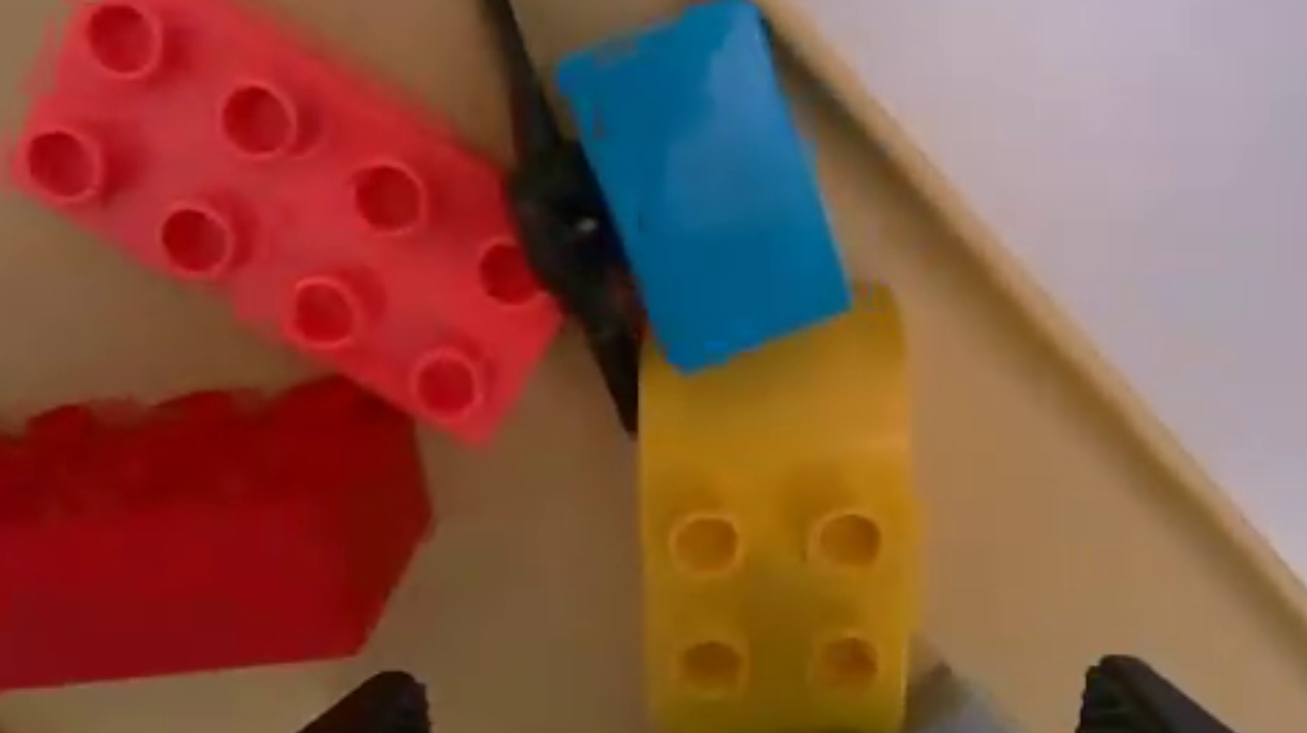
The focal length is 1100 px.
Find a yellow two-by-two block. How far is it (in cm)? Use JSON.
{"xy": [779, 513], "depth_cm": 12.9}
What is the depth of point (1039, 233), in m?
0.144
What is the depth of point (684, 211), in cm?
10.5
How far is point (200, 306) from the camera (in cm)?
14.1
